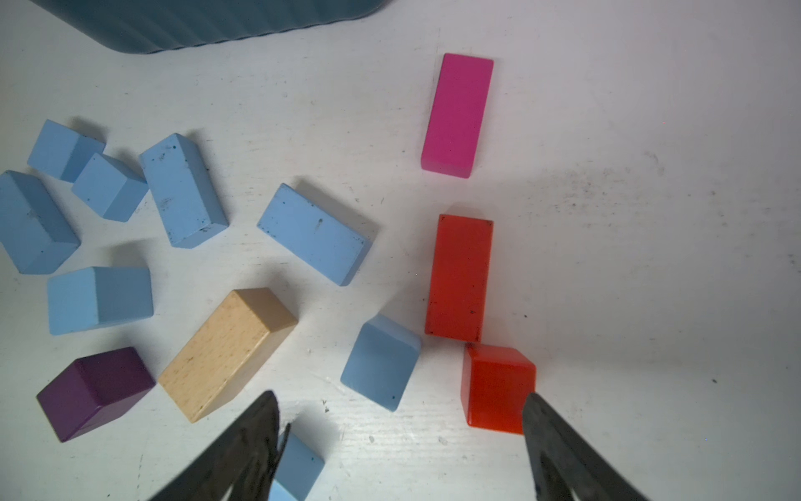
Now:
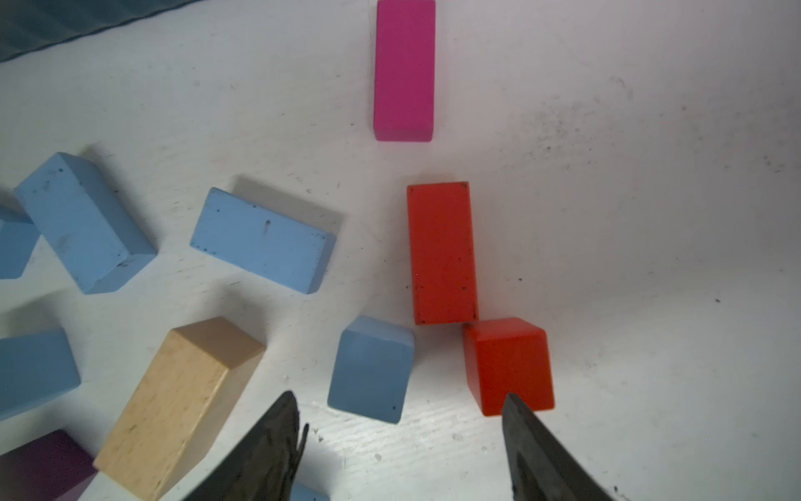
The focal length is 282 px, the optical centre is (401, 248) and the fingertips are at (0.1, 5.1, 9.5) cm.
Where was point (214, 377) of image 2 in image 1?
[257, 335]
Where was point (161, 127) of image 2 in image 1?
[251, 125]
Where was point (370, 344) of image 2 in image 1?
[383, 340]
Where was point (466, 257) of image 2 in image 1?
[479, 286]
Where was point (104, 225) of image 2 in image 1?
[197, 196]
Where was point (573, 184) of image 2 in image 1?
[591, 242]
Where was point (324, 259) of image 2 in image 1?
[359, 260]
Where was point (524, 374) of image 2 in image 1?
[510, 399]
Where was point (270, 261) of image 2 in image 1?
[316, 253]
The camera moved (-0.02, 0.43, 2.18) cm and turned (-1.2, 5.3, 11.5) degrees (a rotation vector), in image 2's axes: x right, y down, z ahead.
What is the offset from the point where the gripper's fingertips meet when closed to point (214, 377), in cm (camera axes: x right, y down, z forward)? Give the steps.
Same point in image 1: (257, 335)
Lens distortion: small
Without the rotation = (257, 335) rotated by (1.2, -5.3, -11.5) degrees = (245, 364)
Parallax in x = 245 - 214 = 31 px
Pixels from centre = 245 - 401 = -156 px
Depth = (focal length * move right - pixels from centre * move ahead) / parallax = (282 * (-0.02) - (-156) * 2.18) / 31 = (-5.64 - (-340.08)) / 31 = 334.44 / 31 = 10.8 cm
Right of the camera ~ -7.2 cm
Down from the camera ~ 4.6 cm
From the fingertips = (right, down, depth) - fingertips = (-7.2, 4.6, 10.8) - (0.1, 5.1, 9.5) = (-7.3, -0.5, 1.3) cm
Between the fingers? no
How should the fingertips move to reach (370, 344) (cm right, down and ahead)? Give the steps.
Same point in image 1: (383, 340)
Lens distortion: small
Without the rotation = (383, 340) rotated by (1.2, -5.3, -11.5) degrees = (375, 339)
Parallax in x = 375 - 370 = 5 px, too small to triangulate
Depth ~ 11.5 cm
Right of the camera ~ -1.3 cm
Down from the camera ~ 3.6 cm
From the fingertips = (right, down, depth) - fingertips = (-1.3, 3.6, 11.5) - (0.1, 5.1, 9.5) = (-1.4, -1.5, 2.0) cm
Between the fingers? no
